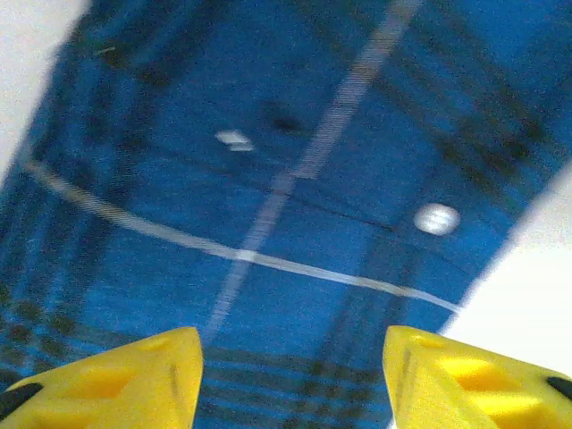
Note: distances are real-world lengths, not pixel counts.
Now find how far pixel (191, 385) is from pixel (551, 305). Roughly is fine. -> Roughly 319 mm.
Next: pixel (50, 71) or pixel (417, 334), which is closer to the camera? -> Pixel (417, 334).
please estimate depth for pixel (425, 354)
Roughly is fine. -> Roughly 73 mm.
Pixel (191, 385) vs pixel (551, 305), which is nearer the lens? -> Pixel (191, 385).
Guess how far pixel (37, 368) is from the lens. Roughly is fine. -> Roughly 160 mm.
